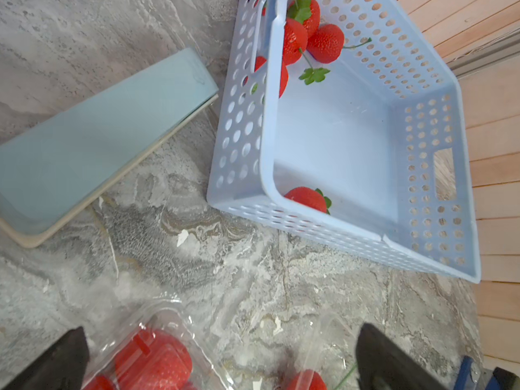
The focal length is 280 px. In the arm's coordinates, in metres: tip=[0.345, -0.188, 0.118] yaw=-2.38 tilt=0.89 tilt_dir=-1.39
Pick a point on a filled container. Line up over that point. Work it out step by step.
Filled container: pixel (166, 313)
Spot straight below the gripper: (129, 298)
Gap right in the picture ≈ 0.026 m
Gap up in the picture ≈ -0.011 m
Picture right, in the arm's axes = (cos(yaw), sin(yaw)) = (cos(-2.38), sin(-2.38)) = (-0.724, -0.690)
Picture up, in the arm's axes = (-sin(yaw), cos(yaw)) = (0.690, -0.724)
Move = gap right × picture right + gap up × picture up = 0.026 × (-0.724, -0.690) + (-0.011) × (0.690, -0.724) = (-0.026, -0.010) m
Target = tip + move = (0.345, -0.188) + (-0.026, -0.010) = (0.319, -0.198) m
Distance to move = √((-0.026)² + (-0.010)²) = 0.028 m
Lined up to begin with (within 0.02 m)? 0.028 ≥ 0.02, so no
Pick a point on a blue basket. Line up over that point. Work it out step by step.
Blue basket: pixel (243, 99)
Spot straight below the gripper: (129, 298)
Gap right in the picture ≈ 0.060 m
Gap up in the picture ≈ 0.131 m
Picture right, in the arm's axes = (cos(yaw), sin(yaw)) = (cos(-2.38), sin(-2.38)) = (-0.724, -0.690)
Picture up, in the arm's axes = (-sin(yaw), cos(yaw)) = (0.690, -0.724)
Move = gap right × picture right + gap up × picture up = 0.060 × (-0.724, -0.690) + 0.131 × (0.690, -0.724) = (0.047, -0.136) m
Target = tip + move = (0.345, -0.188) + (0.047, -0.136) = (0.392, -0.324) m
Distance to move = √(0.047² + (-0.136)²) = 0.144 m
Lined up to begin with (within 0.02 m)? 0.144 ≥ 0.02, so no
